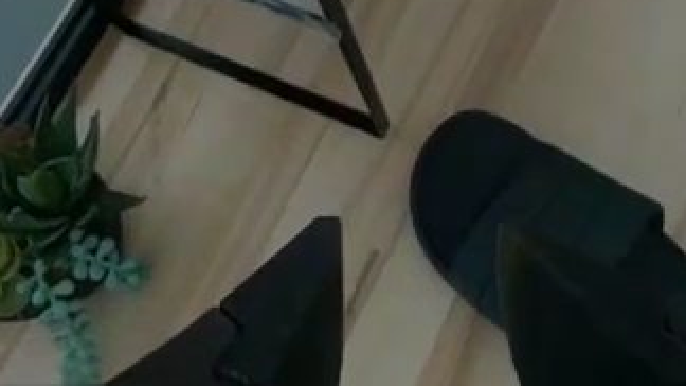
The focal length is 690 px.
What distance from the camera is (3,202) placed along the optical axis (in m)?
0.353

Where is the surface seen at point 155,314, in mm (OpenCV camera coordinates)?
(-113, 73, 424)

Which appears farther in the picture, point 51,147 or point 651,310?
point 51,147

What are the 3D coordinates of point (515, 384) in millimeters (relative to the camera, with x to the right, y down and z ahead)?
(93, 102, 375)

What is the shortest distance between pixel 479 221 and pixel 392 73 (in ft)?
0.393

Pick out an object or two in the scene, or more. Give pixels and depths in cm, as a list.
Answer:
- small succulent [28, 225]: 35.4 cm

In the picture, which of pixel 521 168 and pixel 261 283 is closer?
pixel 261 283

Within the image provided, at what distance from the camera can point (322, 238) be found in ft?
0.324

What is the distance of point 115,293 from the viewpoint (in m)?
0.432

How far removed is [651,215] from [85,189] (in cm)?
28.7

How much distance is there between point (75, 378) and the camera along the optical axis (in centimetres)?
41.6

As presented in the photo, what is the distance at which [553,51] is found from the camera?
1.353ft

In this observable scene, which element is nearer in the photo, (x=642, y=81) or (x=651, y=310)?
(x=651, y=310)

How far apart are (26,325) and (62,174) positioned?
13.4 centimetres

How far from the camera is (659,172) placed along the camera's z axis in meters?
0.384

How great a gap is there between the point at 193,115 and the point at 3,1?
1369 mm

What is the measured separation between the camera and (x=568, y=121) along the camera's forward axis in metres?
0.401

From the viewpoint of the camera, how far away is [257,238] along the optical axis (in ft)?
1.387
